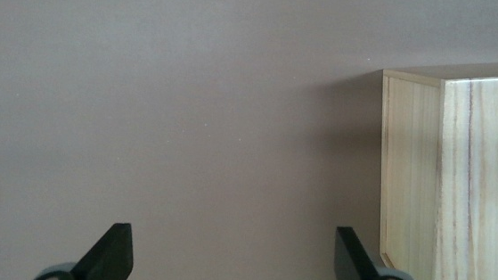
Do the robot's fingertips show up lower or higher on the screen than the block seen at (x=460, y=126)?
lower
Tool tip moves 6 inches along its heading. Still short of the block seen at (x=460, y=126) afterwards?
yes
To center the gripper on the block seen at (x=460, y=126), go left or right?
right
